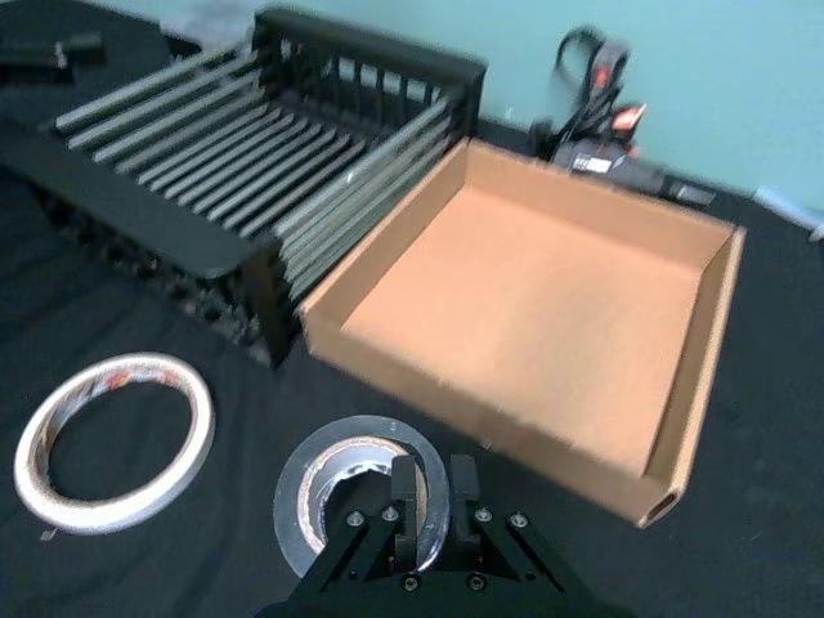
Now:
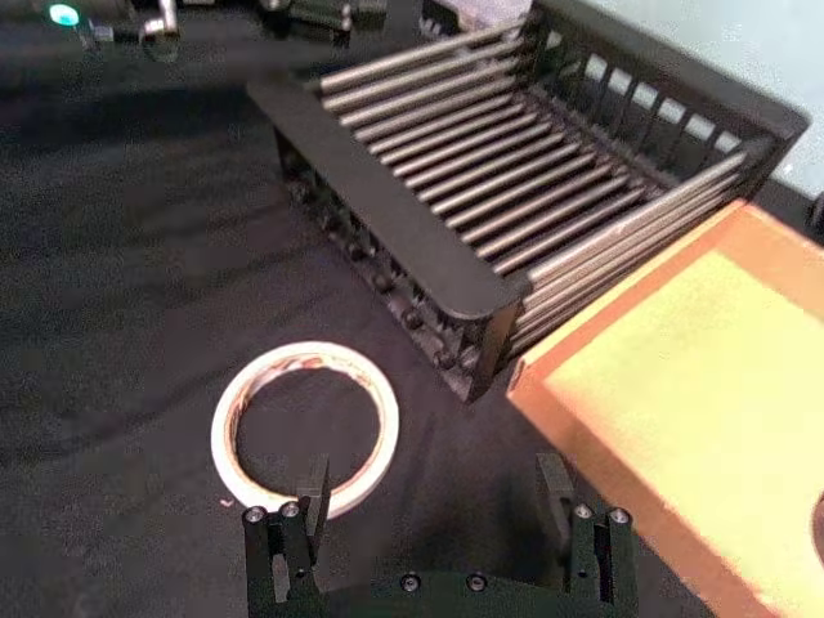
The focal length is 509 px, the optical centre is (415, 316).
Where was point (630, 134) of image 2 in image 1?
[371, 111]
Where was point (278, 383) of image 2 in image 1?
[87, 409]
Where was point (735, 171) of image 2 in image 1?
[446, 115]
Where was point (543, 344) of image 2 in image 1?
[318, 290]
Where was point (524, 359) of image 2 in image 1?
[304, 307]
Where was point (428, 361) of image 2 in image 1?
[231, 344]
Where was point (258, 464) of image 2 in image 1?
[79, 485]
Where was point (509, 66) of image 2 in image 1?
[253, 79]
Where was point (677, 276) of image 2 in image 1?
[439, 215]
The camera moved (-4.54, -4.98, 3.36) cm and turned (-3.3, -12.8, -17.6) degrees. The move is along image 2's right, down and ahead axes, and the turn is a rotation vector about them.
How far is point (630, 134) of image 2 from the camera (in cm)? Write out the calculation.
Same point in image 1: (371, 111)
Lens distortion: small
Corrected for the turn = (371, 111) rotated by (3.3, 12.8, 17.6) degrees = (556, 86)
Shift in x = 556 - 630 = -74 px
Pixels from centre = 556 - 415 = 141 px
Depth = (focal length · move right - pixels from centre · move ahead) / shift = (509 · (-4.54) - 141 · 3.36) / (-74) = (-2310.86 - 473.76) / (-74) = -2784.62 / (-74) = 37.6 cm
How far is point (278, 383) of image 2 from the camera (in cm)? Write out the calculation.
Same point in image 1: (87, 409)
Lens distortion: small
Corrected for the turn = (87, 409) rotated by (3.3, 12.8, 17.6) degrees = (223, 295)
Shift in y = 295 - 383 = -88 px
Pixels from centre = 295 - 316 = -21 px
Depth = (focal length · move down - pixels from centre · move ahead) / shift = (509 · (-4.98) - (-21) · 3.36) / (-88) = (-2534.82 - (-70.56)) / (-88) = -2464.26 / (-88) = 28.0 cm
